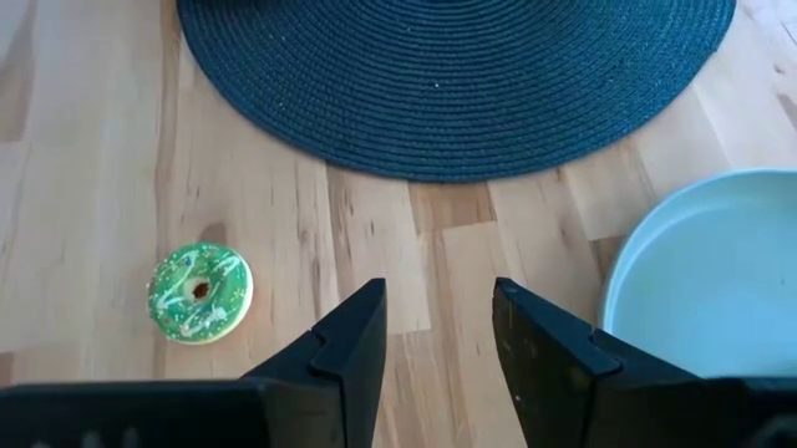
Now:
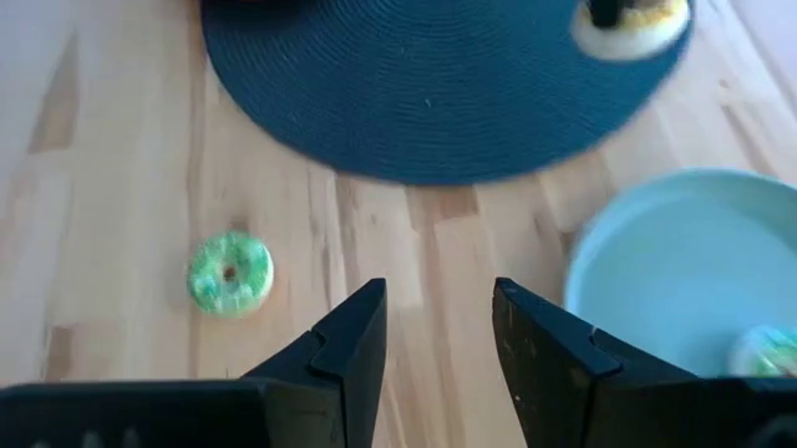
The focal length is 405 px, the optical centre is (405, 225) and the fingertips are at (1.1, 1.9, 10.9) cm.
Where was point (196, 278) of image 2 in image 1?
[159, 297]
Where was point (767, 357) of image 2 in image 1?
out of view
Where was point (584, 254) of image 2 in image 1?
[622, 264]
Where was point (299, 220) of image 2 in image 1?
[285, 227]
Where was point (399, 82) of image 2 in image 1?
[402, 64]
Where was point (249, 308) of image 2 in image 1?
[223, 329]
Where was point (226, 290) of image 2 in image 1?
[194, 310]
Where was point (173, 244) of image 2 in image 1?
[136, 258]
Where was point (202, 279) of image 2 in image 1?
[166, 298]
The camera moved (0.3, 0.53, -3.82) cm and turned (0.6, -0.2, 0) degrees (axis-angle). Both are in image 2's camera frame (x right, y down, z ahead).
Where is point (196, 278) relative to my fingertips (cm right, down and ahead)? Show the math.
Match in image 1: (159, 297)
Lens distortion: small
Corrected for the turn = (159, 297) rotated by (-0.6, 0.2, 0) degrees = (160, 301)
Disparity in x = 160 − 196 = -36 px
Pixels from centre = 160 − 405 = -245 px
Depth = (focal length × move right − pixels from centre × move ahead) ÷ disparity = (405 × 0.3 − (-245) × (-3.82)) ÷ (-36) = (121.5 − 935.9) ÷ (-36) = -814.4 ÷ (-36) = 22.6 cm
Right of the camera = (x − centre x) × depth ÷ focal length = (196 − 405) × 22.6 ÷ 405 = -11.7 cm
Down from the camera = (y − centre y) × depth ÷ focal length = (278 − 225) × 22.6 ÷ 405 = 3.0 cm
From the fingertips = (right, down, depth) − fingertips = (-11.7, 3.0, 22.6) − (1.1, 1.9, 10.9) = (-12.8, 1.1, 11.7) cm
Between the fingers? no
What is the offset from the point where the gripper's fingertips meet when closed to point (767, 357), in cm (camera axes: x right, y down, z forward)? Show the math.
Match in image 1: out of view, so can't triangulate
Estimated depth ≈ 21.4 cm
Right of the camera ≈ 19.4 cm
Down from the camera ≈ 7.1 cm
From the fingertips = (right, down, depth) − fingertips = (19.4, 7.1, 21.4) − (1.1, 1.9, 10.9) = (18.3, 5.2, 10.5) cm
Between the fingers? no
